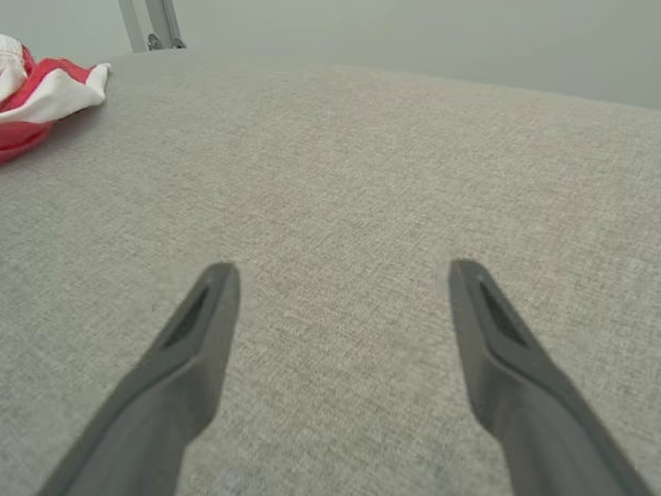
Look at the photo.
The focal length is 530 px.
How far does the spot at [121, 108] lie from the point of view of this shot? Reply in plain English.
About 36.0 cm.
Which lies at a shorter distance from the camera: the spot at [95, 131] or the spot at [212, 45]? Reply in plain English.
The closer one is the spot at [95, 131].
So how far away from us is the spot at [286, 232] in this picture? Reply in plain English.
Maybe 21.5 cm.
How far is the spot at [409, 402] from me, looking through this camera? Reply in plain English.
14.5 cm.
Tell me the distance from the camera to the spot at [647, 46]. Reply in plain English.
58.2 cm, roughly.
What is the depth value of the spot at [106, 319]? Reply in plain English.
18.7 cm, roughly.
